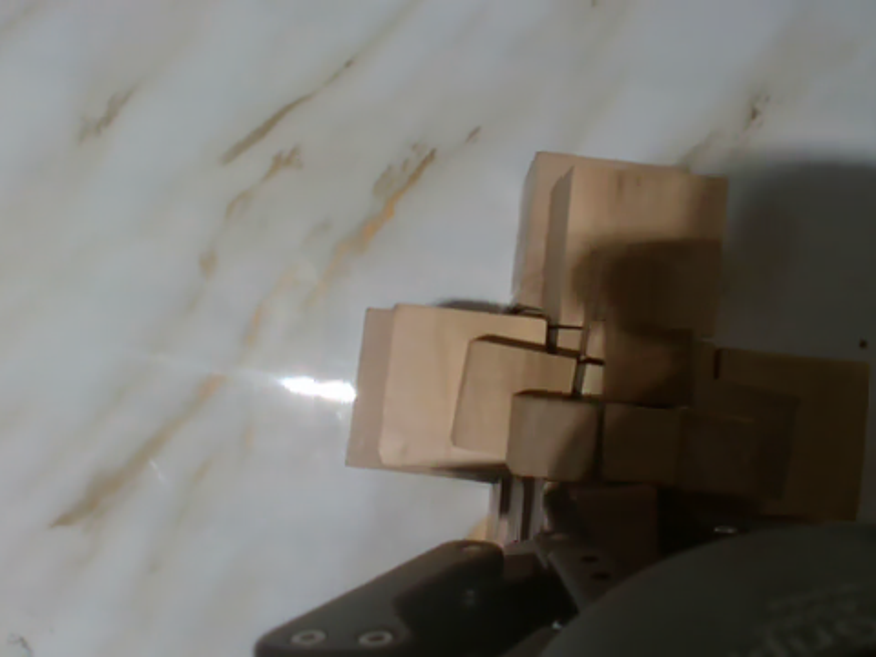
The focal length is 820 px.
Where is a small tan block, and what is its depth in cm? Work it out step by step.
Position in the image: (555, 420)
Edges: (509, 432), (596, 442)
Apparent size = sqrt((596 - 509)^2 + (442 - 432)^2) = 88 px
True size: about 2.2 cm
Depth = focal length * true size / apparent size = 820 * 2.2 / 88 = 20.5 cm
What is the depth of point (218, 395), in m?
0.359
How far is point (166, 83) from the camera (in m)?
0.360
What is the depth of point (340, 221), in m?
0.362
